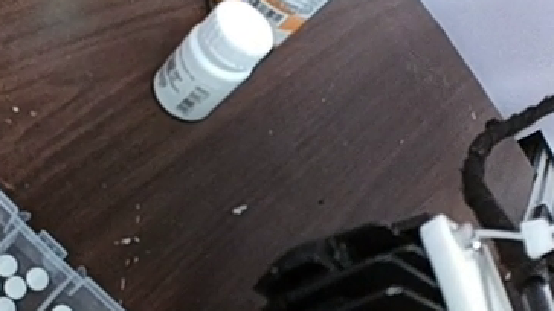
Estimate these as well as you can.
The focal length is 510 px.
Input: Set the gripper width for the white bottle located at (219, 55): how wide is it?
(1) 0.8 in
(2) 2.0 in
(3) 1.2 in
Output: 3
